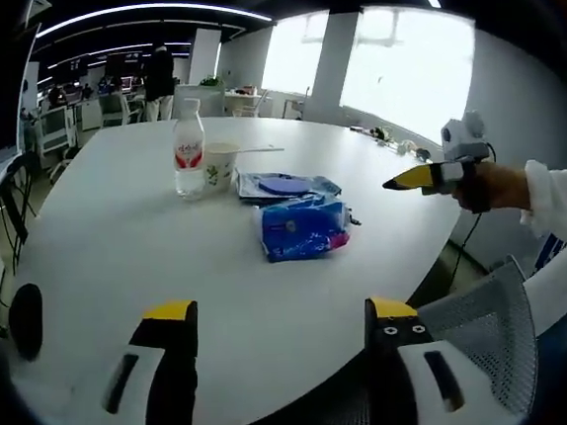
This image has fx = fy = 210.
Prompt: Checking: how far is the spot at (x=414, y=268) from the tabletop at pixel (x=135, y=243)?
Response: About 44.9 centimetres apart.

Prompt: From where the camera stands, is the cup at pixel (x=221, y=166) or the spot at (x=285, y=147) closer?
Response: The cup at pixel (x=221, y=166), by the look of it.

Prompt: From where this photo was taken, how far away is the tabletop at pixel (x=135, y=243)?
Response: I'd estimate 24.1 centimetres.

Prompt: Now find how far the spot at (x=297, y=121) is from the cup at pixel (x=221, y=166).
Response: Around 113.8 centimetres.

Prompt: how far away is the bottle at pixel (x=189, y=155) from the camera in this shot
Response: The bottle at pixel (x=189, y=155) sits about 30.4 centimetres away.

Prompt: From this vantage point, how far off is the spot at (x=391, y=332)?
Response: Approximately 6.9 centimetres.

Prompt: Estimate how far from the lens the spot at (x=414, y=268) is.
Response: Looks like 30.6 centimetres.

